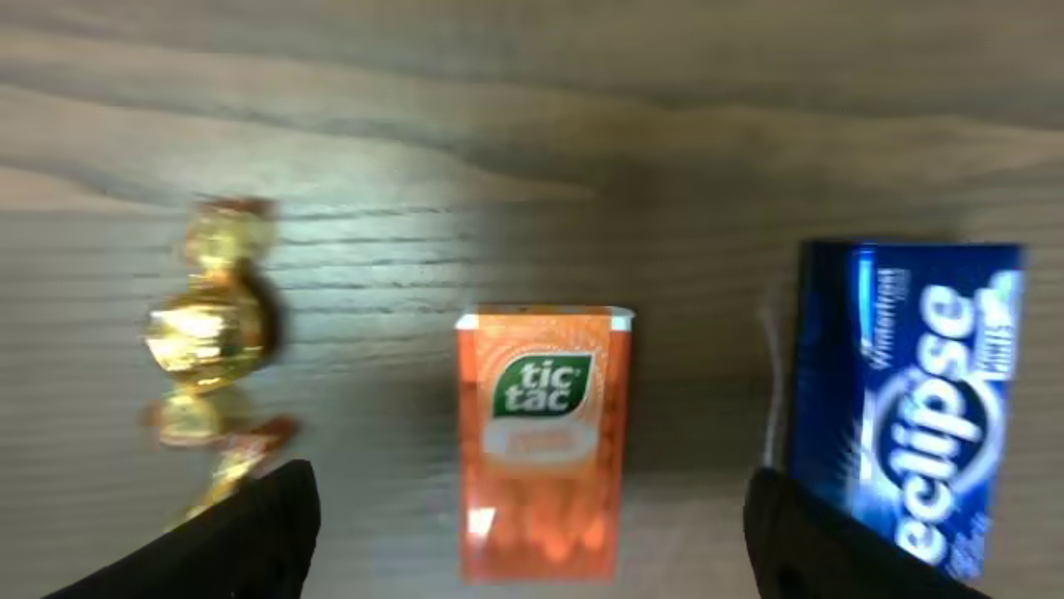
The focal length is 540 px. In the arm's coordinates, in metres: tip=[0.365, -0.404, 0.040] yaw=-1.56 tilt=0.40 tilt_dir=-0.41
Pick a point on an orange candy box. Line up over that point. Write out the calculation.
Orange candy box: pixel (541, 436)
Spot straight below the gripper: (507, 440)
Gap right in the picture ~ 0.008 m
Gap up in the picture ~ 0.001 m
Picture right, in the arm's axes = (cos(yaw), sin(yaw)) = (cos(-1.56), sin(-1.56)) = (0.011, -1.000)
Picture up, in the arm's axes = (-sin(yaw), cos(yaw)) = (1.000, 0.011)
Move = gap right * picture right + gap up * picture up = 0.008 * (0.011, -1.000) + 0.001 * (1.000, 0.011) = (0.001, -0.008) m
Goal = tip + move = (0.365, -0.404) + (0.001, -0.008) = (0.366, -0.412) m
Distance to move = sqrt(0.001**2 + (-0.008)**2) = 0.008 m
Lined up to begin with (within 0.02 m)? 0.008 < 0.02, so yes
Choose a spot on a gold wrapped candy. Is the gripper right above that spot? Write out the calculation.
Gold wrapped candy: pixel (208, 340)
Spot straight below the gripper: (507, 440)
Gap right in the picture ~ -0.068 m
Gap up in the picture ~ 0.024 m
Picture right, in the arm's axes = (cos(yaw), sin(yaw)) = (cos(-1.56), sin(-1.56)) = (0.011, -1.000)
Picture up, in the arm's axes = (-sin(yaw), cos(yaw)) = (1.000, 0.011)
Move = gap right * picture right + gap up * picture up = -0.068 * (0.011, -1.000) + 0.024 * (1.000, 0.011) = (0.023, 0.068) m
Goal = tip + move = (0.365, -0.404) + (0.023, 0.068) = (0.388, -0.336) m
Distance to move = sqrt(0.023**2 + 0.068**2) = 0.072 m
Lined up (within 0.02 m)? 0.072 >= 0.02, so no
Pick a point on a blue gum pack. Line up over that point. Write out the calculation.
Blue gum pack: pixel (906, 418)
Spot straight below the gripper: (507, 440)
Gap right in the picture ~ 0.086 m
Gap up in the picture ~ 0.008 m
Picture right, in the arm's axes = (cos(yaw), sin(yaw)) = (cos(-1.56), sin(-1.56)) = (0.011, -1.000)
Picture up, in the arm's axes = (-sin(yaw), cos(yaw)) = (1.000, 0.011)
Move = gap right * picture right + gap up * picture up = 0.086 * (0.011, -1.000) + 0.008 * (1.000, 0.011) = (0.009, -0.086) m
Goal = tip + move = (0.365, -0.404) + (0.009, -0.086) = (0.374, -0.490) m
Distance to move = sqrt(0.009**2 + (-0.086)**2) = 0.086 m
Lined up to begin with (within 0.02 m)? 0.086 >= 0.02, so no
